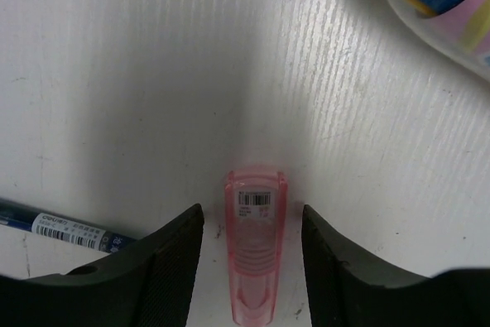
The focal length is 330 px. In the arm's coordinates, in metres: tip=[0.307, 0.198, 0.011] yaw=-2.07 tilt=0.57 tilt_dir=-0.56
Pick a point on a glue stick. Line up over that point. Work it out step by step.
Glue stick: at (255, 249)
Going straight down, the gripper lands at: (251, 211)
Gap right in the image: about 0.001 m
Gap up in the image: about -0.013 m
Image right, in the arm's axes = (cos(yaw), sin(yaw)) = (cos(-2.07), sin(-2.07)) = (-0.479, -0.878)
Image up, in the arm's axes = (-sin(yaw), cos(yaw)) = (0.878, -0.479)
Move = gap right * image right + gap up * image up = 0.001 * (-0.479, -0.878) + (-0.013) * (0.878, -0.479) = (-0.012, 0.005) m
Target = tip + move = (0.307, 0.198) + (-0.012, 0.005) = (0.295, 0.203) m
Distance to move = sqrt((-0.012)^2 + 0.005^2) = 0.013 m
Lined up already (within 0.02 m)? 0.013 < 0.02, so yes
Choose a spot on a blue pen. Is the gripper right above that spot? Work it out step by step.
Blue pen: at (66, 228)
Going straight down, the gripper lands at: (251, 211)
Gap right in the image: about -0.083 m
Gap up in the image: about -0.007 m
Image right, in the arm's axes = (cos(yaw), sin(yaw)) = (cos(-2.07), sin(-2.07)) = (-0.479, -0.878)
Image up, in the arm's axes = (-sin(yaw), cos(yaw)) = (0.878, -0.479)
Move = gap right * image right + gap up * image up = -0.083 * (-0.479, -0.878) + (-0.007) * (0.878, -0.479) = (0.034, 0.076) m
Target = tip + move = (0.307, 0.198) + (0.034, 0.076) = (0.341, 0.274) m
Distance to move = sqrt(0.034^2 + 0.076^2) = 0.083 m
Lined up (within 0.02 m)? 0.083 >= 0.02, so no
